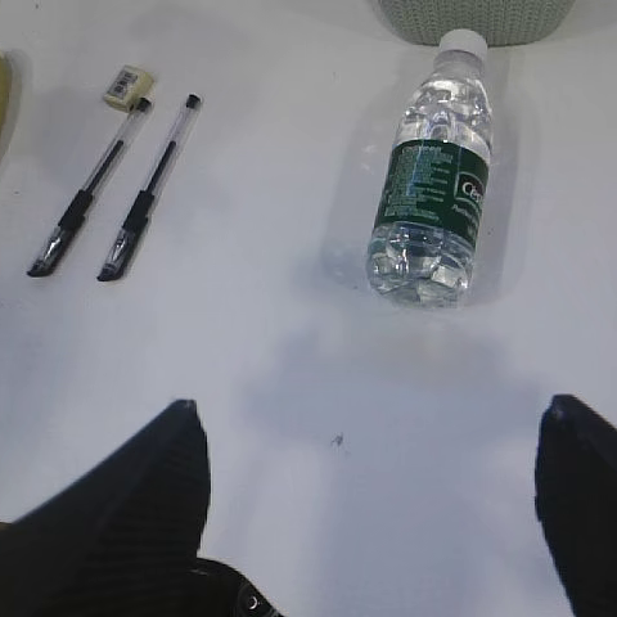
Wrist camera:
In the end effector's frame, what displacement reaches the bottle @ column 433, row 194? Right 4.1 centimeters, down 2.5 centimeters and forward 23.4 centimeters
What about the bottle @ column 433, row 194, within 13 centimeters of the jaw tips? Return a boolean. False
